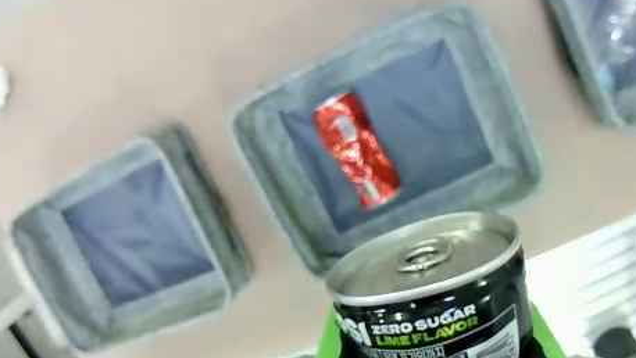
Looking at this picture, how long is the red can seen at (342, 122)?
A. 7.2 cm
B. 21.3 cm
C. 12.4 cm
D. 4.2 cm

C

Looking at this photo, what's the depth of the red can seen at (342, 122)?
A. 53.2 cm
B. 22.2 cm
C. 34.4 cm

A

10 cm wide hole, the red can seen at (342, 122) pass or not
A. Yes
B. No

A

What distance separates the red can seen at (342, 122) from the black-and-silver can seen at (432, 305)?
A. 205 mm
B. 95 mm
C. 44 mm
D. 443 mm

D

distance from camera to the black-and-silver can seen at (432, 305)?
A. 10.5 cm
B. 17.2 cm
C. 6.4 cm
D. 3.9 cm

A

